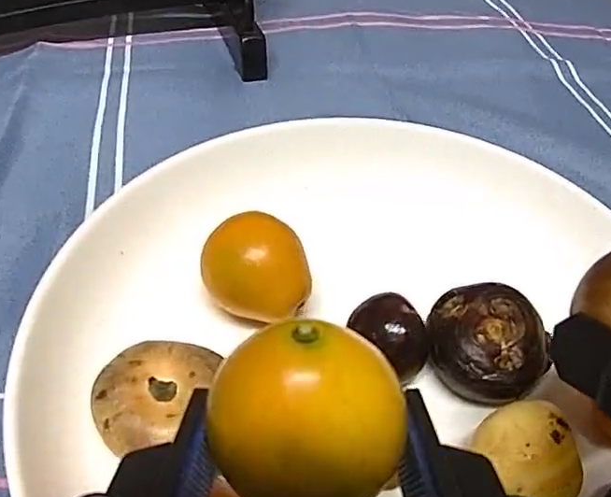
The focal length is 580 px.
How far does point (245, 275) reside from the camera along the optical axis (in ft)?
0.63

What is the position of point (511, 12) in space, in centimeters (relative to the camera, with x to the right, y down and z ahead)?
(17.1, -19.6, 42.8)

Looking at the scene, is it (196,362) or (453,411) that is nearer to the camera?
(196,362)

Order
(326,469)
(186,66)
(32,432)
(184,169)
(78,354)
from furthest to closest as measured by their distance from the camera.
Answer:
(186,66), (184,169), (78,354), (32,432), (326,469)

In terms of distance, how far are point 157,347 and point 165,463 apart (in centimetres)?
8.1

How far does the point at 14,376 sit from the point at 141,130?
182 millimetres

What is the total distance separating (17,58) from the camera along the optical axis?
348mm

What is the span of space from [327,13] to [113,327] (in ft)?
1.01

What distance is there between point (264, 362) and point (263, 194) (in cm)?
15.6

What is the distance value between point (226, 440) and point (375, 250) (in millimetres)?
155

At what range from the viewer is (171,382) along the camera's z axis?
0.524 ft

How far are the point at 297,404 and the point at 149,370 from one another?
8.4 centimetres

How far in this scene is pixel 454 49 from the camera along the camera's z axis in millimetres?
378

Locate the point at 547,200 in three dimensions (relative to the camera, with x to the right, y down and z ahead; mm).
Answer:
(109, -22, 243)

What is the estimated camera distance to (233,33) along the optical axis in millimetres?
362

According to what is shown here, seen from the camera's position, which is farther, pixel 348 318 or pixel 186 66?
pixel 186 66

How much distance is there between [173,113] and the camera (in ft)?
1.05

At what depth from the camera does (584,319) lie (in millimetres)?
128

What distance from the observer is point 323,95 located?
0.34 metres

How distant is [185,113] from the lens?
0.32m

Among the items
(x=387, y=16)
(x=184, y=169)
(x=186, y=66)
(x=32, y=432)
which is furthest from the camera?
(x=387, y=16)

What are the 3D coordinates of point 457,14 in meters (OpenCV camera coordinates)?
(0.120, -0.186, 0.418)

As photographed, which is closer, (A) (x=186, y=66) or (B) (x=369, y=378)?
(B) (x=369, y=378)
